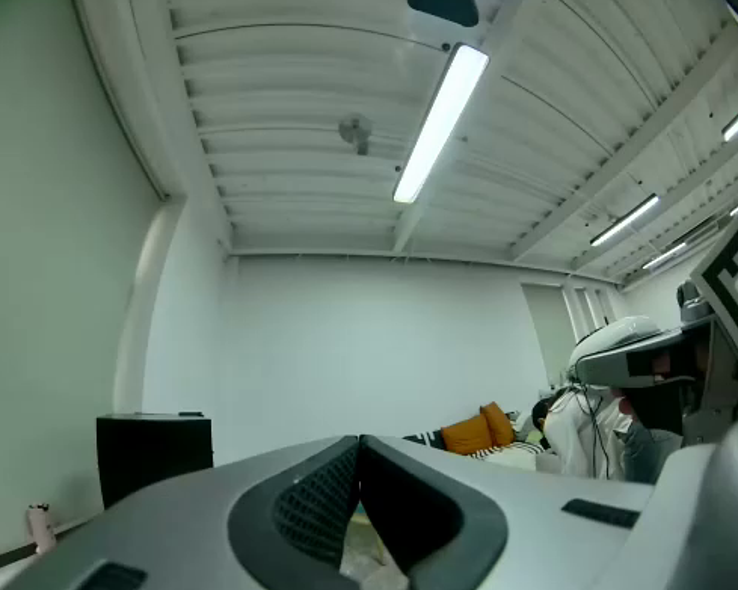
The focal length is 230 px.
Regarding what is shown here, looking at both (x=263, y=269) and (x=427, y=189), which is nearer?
(x=427, y=189)

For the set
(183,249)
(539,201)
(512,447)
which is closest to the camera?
(183,249)

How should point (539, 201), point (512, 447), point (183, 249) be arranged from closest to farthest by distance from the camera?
point (183, 249)
point (512, 447)
point (539, 201)

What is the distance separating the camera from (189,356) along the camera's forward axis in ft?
4.85

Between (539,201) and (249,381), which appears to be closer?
(249,381)

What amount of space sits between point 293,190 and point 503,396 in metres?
3.38

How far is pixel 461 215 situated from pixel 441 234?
0.39 meters

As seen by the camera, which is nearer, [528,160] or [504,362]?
[528,160]

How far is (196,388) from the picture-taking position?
1.52 metres

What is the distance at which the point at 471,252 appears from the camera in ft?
10.30

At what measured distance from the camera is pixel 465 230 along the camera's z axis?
9.427 feet

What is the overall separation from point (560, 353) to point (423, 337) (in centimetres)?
256.3

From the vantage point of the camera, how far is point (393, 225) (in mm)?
2705

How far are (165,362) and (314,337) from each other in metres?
1.44

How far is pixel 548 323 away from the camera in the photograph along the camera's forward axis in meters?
3.23

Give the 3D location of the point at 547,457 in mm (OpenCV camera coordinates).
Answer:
(1413, 1204, 1243)

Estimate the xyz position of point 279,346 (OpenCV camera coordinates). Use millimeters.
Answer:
(-933, 526, 2231)

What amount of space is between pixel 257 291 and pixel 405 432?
2255 millimetres

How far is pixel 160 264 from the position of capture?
1206mm

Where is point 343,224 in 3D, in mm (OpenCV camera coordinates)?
(-289, -821, 2590)

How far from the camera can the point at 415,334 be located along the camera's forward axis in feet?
8.61

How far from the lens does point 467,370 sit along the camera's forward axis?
8.434 feet

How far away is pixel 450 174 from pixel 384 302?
5.055 feet
